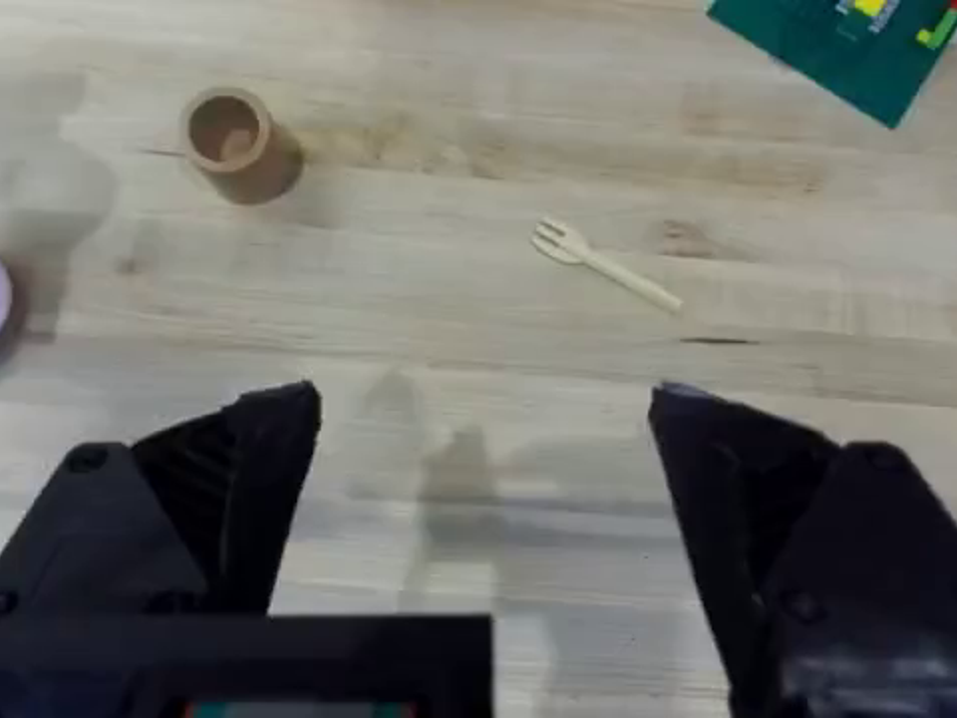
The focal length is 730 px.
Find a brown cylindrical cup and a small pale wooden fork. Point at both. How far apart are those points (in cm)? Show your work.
Brown cylindrical cup: pixel (240, 148), depth ≈ 48.7 cm
Small pale wooden fork: pixel (559, 240), depth ≈ 50.4 cm
Offset in the image plane ≈ 22.3 cm
Depth offset = 50.4 - 48.7 = 1.7 cm
Straight-line distance = √(offset in the image plane² + depth offset²) = √(22.3² + 1.7²) = 22.4 cm
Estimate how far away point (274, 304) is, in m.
0.494
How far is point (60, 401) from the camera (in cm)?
47.9
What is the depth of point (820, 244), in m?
0.513
